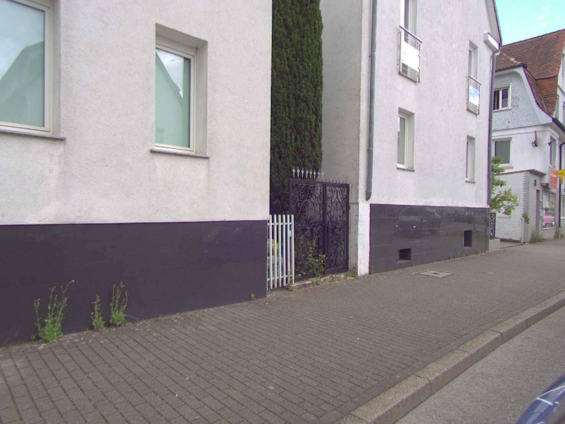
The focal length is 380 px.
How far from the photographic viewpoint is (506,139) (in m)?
22.6

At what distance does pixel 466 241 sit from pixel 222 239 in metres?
10.7

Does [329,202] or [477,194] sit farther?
[477,194]

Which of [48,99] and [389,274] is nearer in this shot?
[48,99]

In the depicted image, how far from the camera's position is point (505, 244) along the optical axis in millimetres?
17535

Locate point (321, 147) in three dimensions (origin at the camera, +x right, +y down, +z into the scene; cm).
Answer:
(74, -120, 742)

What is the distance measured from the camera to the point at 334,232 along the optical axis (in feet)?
25.3

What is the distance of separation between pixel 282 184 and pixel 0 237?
478 cm

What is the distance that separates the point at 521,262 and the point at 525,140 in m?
13.1

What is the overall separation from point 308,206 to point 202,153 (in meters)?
2.82

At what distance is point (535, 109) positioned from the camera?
21.4 m

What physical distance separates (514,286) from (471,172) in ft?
21.2

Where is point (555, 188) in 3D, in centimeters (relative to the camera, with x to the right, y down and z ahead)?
(1553, -128, 2328)

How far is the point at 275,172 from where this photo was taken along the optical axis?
7.24 metres

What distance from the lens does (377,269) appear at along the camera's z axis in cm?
846

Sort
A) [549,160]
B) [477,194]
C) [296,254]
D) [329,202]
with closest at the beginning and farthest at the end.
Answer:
[296,254]
[329,202]
[477,194]
[549,160]

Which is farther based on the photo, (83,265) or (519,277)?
(519,277)

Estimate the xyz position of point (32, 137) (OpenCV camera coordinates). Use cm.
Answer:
(-244, -70, 346)

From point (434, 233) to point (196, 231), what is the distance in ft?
25.4

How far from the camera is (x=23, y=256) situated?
11.1ft

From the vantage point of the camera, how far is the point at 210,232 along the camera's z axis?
503 cm

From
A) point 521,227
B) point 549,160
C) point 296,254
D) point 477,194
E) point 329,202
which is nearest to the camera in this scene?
point 296,254

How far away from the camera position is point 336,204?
8331 mm
